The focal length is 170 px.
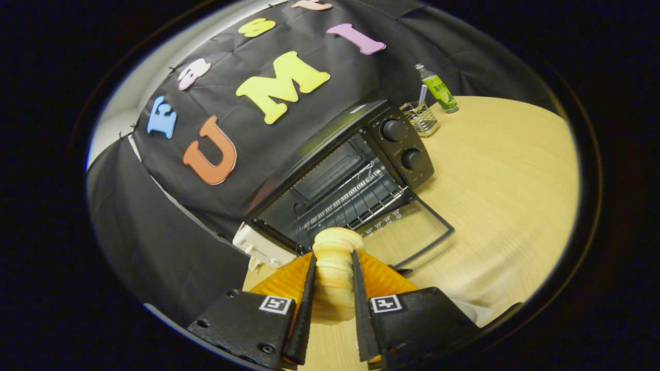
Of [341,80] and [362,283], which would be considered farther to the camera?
[341,80]

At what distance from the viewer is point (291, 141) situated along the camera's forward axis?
619mm

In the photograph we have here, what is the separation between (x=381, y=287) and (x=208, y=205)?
91.1cm

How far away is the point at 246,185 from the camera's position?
665 mm

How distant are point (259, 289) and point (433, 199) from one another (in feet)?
0.948

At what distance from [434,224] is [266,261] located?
0.383 m

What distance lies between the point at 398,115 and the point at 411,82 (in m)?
0.611

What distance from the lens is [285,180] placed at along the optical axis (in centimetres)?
24.2

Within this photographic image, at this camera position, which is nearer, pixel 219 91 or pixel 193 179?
pixel 219 91

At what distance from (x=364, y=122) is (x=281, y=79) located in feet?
1.919

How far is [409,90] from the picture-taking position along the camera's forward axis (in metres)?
0.564

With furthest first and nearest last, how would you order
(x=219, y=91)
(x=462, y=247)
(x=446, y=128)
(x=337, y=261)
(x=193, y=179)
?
(x=193, y=179) → (x=219, y=91) → (x=446, y=128) → (x=462, y=247) → (x=337, y=261)

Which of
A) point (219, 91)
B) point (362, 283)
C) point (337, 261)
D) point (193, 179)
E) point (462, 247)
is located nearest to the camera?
point (362, 283)

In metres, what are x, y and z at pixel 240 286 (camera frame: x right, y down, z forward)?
(-0.535, 0.634, 0.653)

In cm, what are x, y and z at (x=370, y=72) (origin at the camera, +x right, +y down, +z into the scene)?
(15.2, -56.5, 52.1)

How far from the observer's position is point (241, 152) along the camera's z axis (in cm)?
61.3

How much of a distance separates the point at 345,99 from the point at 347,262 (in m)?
0.656

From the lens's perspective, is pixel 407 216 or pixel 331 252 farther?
pixel 407 216

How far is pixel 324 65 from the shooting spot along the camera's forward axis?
1.650 feet

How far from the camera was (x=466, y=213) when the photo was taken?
0.184 metres

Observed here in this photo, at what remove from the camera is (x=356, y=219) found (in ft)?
1.014

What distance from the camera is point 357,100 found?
0.573 metres

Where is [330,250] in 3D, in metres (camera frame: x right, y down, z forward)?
(-0.004, 0.058, 0.125)
